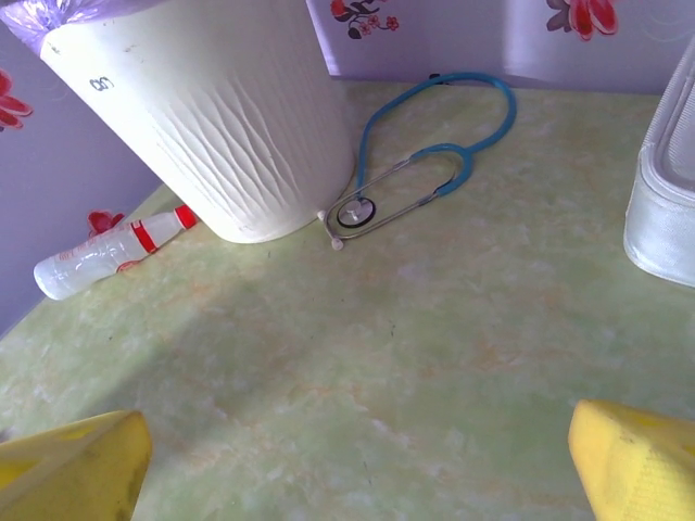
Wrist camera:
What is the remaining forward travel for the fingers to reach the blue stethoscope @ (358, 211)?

around 39.4 centimeters

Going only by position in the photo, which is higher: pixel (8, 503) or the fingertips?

the fingertips

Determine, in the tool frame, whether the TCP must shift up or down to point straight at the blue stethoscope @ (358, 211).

down

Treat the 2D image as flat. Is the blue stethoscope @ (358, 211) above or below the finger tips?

above

